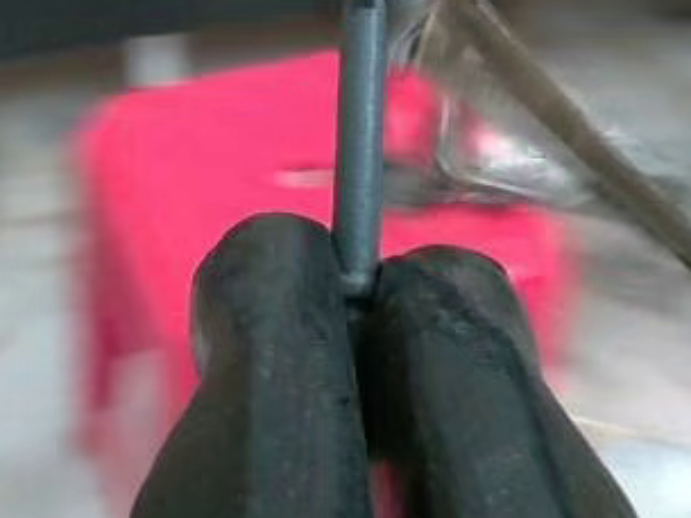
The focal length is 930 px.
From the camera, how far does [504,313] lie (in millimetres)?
82

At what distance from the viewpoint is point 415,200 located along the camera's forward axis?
2.031 feet

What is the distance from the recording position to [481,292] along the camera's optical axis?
84mm

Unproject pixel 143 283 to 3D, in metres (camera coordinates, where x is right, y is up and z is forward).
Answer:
(-0.125, -0.015, 0.561)

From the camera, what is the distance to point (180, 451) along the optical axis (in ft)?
0.221

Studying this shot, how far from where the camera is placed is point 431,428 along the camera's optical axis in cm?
6.8

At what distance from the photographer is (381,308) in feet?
0.283

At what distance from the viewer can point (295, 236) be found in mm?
91

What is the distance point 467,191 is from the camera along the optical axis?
2.063 ft

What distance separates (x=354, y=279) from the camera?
91 millimetres

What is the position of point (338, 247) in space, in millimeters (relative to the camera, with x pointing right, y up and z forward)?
(-1, 1, 96)
